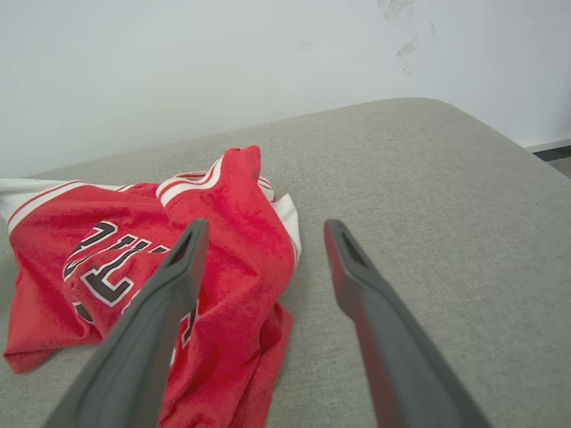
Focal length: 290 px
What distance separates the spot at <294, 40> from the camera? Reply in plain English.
From the viewpoint of this photo, the spot at <294, 40> is 55.0 centimeters away.
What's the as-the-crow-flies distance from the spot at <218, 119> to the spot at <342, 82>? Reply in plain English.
Taking depth into account, the spot at <218, 119> and the spot at <342, 82> are 27.3 centimeters apart.
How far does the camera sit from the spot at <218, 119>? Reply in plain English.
The depth of the spot at <218, 119> is 62.2 centimeters.
